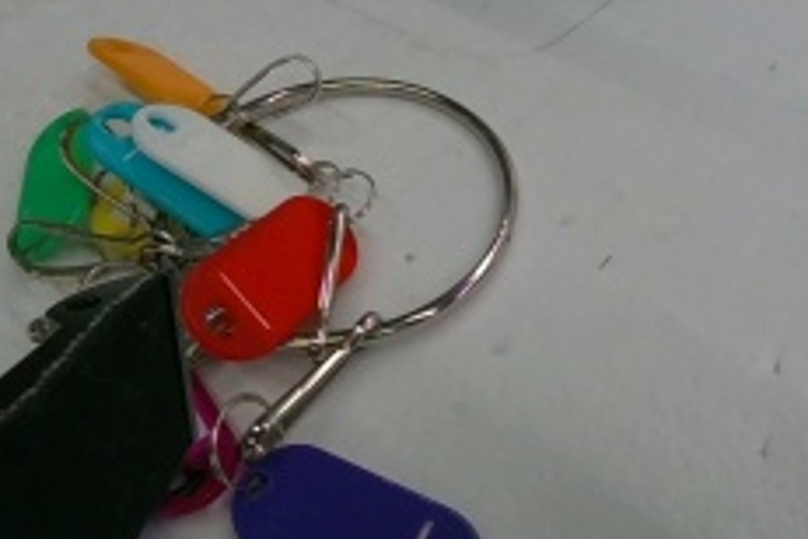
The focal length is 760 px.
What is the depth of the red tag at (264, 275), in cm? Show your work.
Real size: about 2.4 cm
Edge pixels: (236, 232), (302, 331)
Apparent size = sqrt((302 - 236)^2 + (331 - 232)^2) = 119 px
Depth = focal length * real size / apparent size = 760 * 2.4 / 119 = 15.3 cm
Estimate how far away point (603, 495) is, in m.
0.14
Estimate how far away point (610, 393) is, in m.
0.15
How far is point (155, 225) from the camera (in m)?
0.17
